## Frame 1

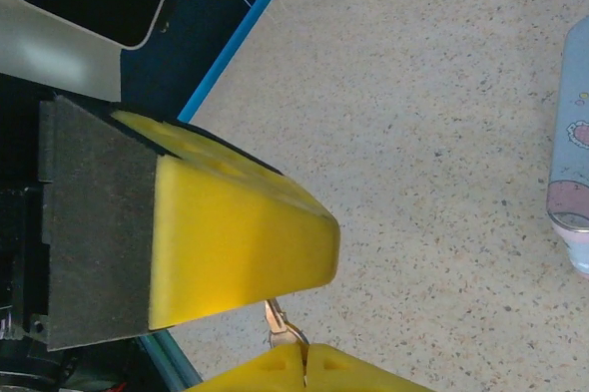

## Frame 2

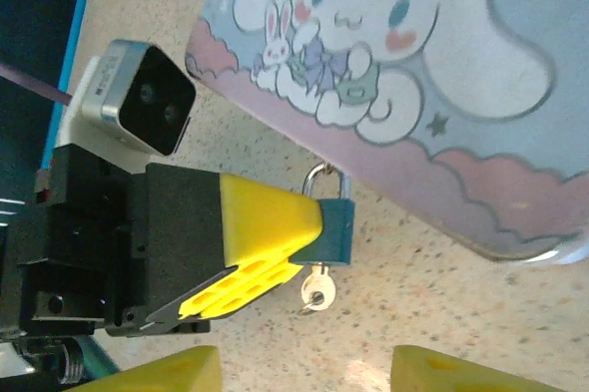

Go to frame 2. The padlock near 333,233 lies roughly 6.2 centimetres from the fingertips.
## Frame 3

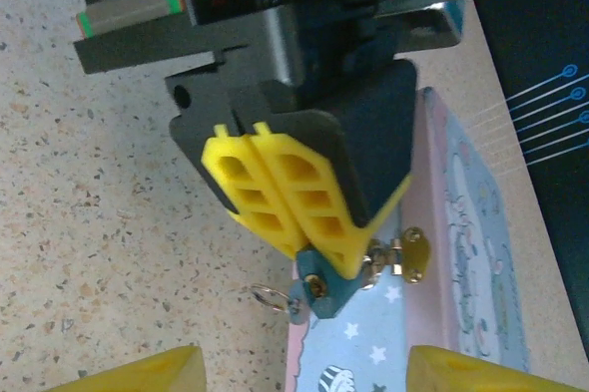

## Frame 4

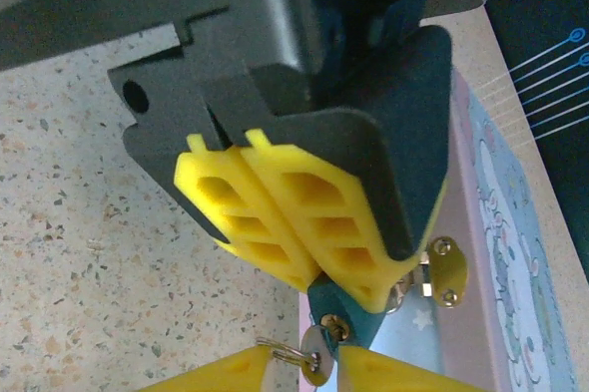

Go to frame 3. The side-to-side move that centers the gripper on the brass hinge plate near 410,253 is 4.3 centimetres right.
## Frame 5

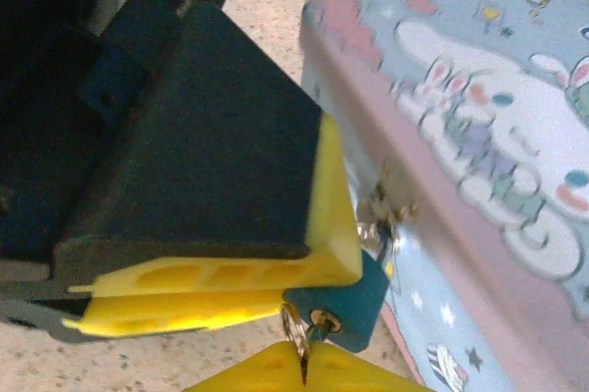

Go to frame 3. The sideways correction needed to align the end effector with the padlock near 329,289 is 0.8 centimetres right.
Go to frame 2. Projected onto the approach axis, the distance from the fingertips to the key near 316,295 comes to 5.3 centimetres.
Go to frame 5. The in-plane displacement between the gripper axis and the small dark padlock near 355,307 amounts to 1.2 centimetres right and 1.2 centimetres up.
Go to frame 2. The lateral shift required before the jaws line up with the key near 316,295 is 0.4 centimetres right.
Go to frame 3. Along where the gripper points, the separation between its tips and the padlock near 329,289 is 3.6 centimetres.
